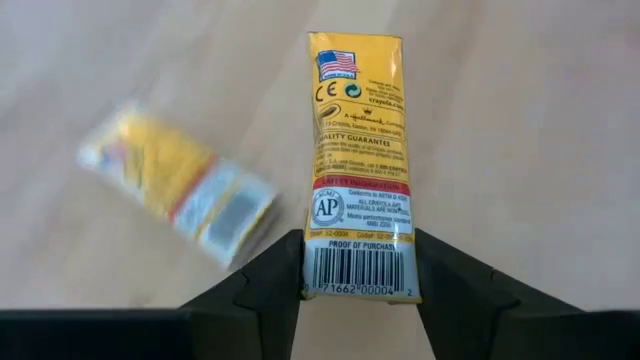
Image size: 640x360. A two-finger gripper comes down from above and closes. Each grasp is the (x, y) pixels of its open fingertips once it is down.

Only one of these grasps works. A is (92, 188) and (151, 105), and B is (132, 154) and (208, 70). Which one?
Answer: A

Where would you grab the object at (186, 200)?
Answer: [[135, 230], [219, 132]]

